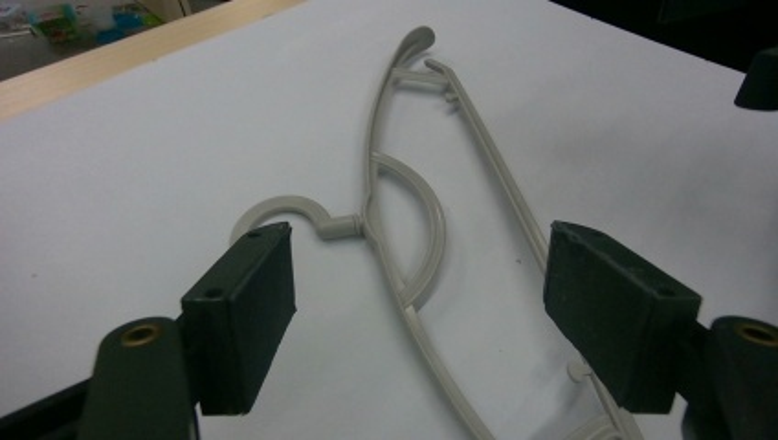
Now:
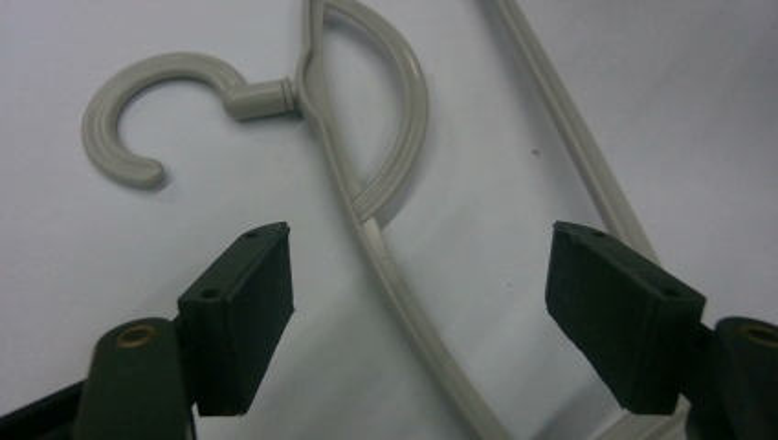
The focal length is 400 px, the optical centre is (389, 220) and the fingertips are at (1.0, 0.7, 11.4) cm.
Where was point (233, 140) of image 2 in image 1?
[321, 252]
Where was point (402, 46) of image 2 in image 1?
[426, 187]
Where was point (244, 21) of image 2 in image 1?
[326, 173]
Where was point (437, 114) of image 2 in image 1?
[452, 237]
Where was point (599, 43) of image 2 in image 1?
[563, 183]
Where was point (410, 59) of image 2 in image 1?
[431, 195]
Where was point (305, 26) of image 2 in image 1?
[366, 179]
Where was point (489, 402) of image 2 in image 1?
[485, 421]
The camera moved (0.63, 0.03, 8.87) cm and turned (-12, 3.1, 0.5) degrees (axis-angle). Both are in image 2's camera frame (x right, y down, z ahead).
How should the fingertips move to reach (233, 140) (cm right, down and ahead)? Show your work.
Match in image 1: (321, 252)
Lens distortion: small
With the camera's turn undone = (321, 252) rotated by (12, -3.1, -0.5) degrees = (298, 168)
Parallax in x = 298 - 233 = 65 px
Pixels from centre = 298 - 389 = -91 px
Depth = (focal length · move right - pixels from centre · move ahead) / parallax = (400 · 0.63 - (-91) · 8.87) / 65 = (252 - (-807.17)) / 65 = 1059.17 / 65 = 16.3 cm
Right of the camera = (x - centre x) · depth / focal length = (233 - 389) · 16.3 / 400 = -6.4 cm
Down from the camera = (y - centre y) · depth / focal length = (140 - 220) · 16.3 / 400 = -3.3 cm
Offset = (right, down, depth) - fingertips = (-6.4, -3.3, 16.3) - (1.0, 0.7, 11.4) = (-7.4, -4.0, 4.9) cm
Between the fingers? no
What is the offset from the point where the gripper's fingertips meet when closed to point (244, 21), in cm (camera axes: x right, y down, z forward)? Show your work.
Match in image 1: (326, 173)
Lens distortion: small
With the camera's turn undone = (326, 173) rotated by (12, -3.1, -0.5) degrees = (299, 84)
Parallax in y = 84 - 21 = 63 px
Pixels from centre = 84 - 220 = -136 px
Depth = (focal length · move down - pixels from centre · move ahead) / parallax = (400 · 0.03 - (-136) · 8.87) / 63 = (12 - (-1206.32)) / 63 = 1218.32 / 63 = 19.3 cm
Right of the camera ≈ -7.1 cm
Down from the camera ≈ -9.7 cm
Offset = (right, down, depth) - fingertips = (-7.1, -9.7, 19.3) - (1.0, 0.7, 11.4) = (-8.1, -10.4, 7.9) cm
Between the fingers? no
